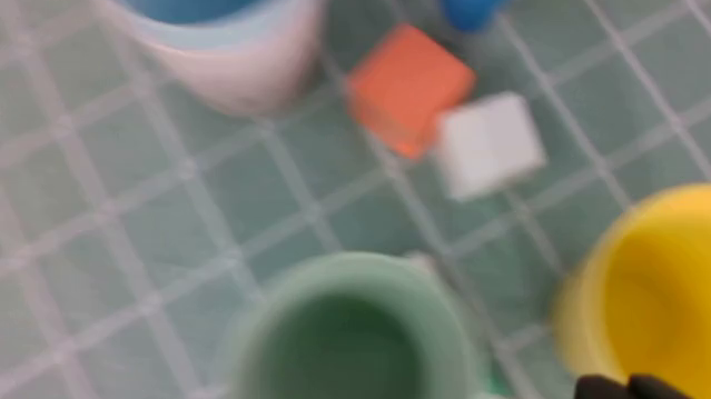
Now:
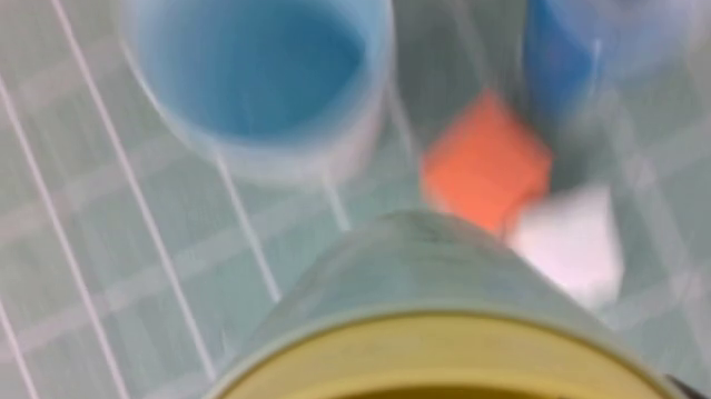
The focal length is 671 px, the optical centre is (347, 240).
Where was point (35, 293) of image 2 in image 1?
out of view
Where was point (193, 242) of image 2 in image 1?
[94, 173]
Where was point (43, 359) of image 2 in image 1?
out of view
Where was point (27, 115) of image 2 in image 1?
out of view
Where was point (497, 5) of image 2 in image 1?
out of view
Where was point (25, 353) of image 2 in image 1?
out of view
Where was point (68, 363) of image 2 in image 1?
out of view
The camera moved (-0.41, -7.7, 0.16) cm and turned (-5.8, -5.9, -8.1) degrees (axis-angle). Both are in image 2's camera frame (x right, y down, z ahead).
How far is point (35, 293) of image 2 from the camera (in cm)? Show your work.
In image 1: out of view, so can't triangulate
Depth ≈ 31.8 cm
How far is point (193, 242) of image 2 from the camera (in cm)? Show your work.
In image 1: (94, 173)
Lens distortion: small
Without the rotation = (94, 173) rotated by (5.8, 5.9, 8.1) degrees = (183, 77)
Disparity in y = 77 − 242 = -165 px
Pixels from centre = 77 − 240 = -163 px
Depth = (focal length × move down − pixels from centre × move ahead) / disparity = (671 × (-7.7) − (-163) × 0.16) / (-165) = (-5166.7 − (-26.08)) / (-165) = -5140.62 / (-165) = 31.2 cm
